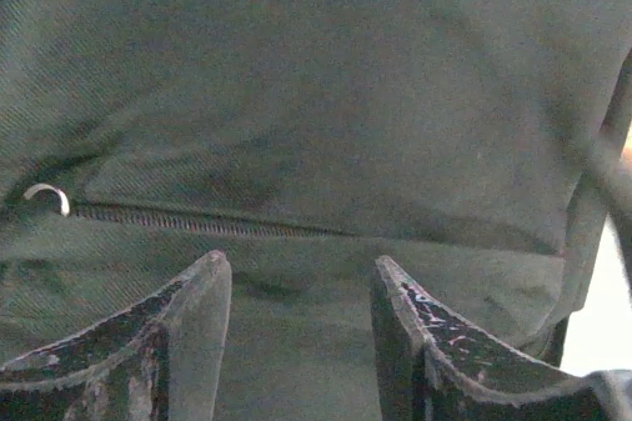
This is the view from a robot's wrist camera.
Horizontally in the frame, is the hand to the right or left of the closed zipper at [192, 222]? right
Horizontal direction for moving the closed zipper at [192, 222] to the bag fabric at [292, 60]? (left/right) right
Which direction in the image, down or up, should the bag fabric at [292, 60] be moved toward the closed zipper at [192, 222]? down
